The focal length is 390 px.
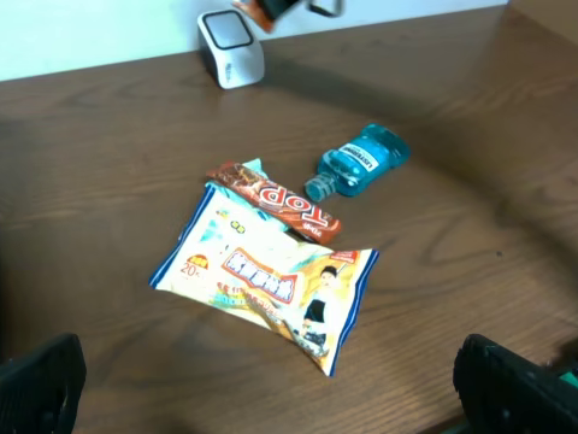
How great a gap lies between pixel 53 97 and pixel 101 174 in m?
0.212

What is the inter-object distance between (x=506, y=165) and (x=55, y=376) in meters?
0.683

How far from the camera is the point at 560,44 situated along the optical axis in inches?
36.21

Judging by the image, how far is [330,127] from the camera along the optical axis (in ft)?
2.116

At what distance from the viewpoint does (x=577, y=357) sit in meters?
0.434

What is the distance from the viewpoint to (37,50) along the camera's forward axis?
0.636 metres

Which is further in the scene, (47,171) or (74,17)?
(74,17)

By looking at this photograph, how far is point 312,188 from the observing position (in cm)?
52.3

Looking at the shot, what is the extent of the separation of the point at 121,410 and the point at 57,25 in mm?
612

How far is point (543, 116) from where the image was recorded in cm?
73.0

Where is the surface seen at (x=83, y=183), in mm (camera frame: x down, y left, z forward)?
(-45, 281, 517)

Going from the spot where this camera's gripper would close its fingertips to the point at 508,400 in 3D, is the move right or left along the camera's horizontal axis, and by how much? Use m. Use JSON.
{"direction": "right", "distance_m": 0.049}

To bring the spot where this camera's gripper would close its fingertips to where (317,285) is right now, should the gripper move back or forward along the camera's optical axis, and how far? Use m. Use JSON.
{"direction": "forward", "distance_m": 0.311}

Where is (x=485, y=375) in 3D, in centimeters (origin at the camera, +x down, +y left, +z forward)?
(3.4, -4.2, 8.5)

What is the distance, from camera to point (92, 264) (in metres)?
0.443

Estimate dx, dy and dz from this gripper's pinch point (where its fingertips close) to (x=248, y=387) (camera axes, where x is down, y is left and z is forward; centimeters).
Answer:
(13.3, 3.3, 28.6)

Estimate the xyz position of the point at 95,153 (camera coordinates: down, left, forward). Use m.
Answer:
(-0.092, 0.282, 0.554)

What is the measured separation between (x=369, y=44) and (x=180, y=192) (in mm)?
552

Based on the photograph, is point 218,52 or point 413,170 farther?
point 218,52

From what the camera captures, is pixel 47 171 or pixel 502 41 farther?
pixel 502 41

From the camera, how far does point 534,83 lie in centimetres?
79.7

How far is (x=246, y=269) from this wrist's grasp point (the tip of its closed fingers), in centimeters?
32.9

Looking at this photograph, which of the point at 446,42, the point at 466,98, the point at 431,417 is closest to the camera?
the point at 431,417

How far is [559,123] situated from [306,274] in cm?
60.0

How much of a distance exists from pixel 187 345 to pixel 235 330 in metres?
0.052

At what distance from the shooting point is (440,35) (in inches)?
35.14

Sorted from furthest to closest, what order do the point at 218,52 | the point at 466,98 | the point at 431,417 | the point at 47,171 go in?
the point at 466,98, the point at 218,52, the point at 47,171, the point at 431,417
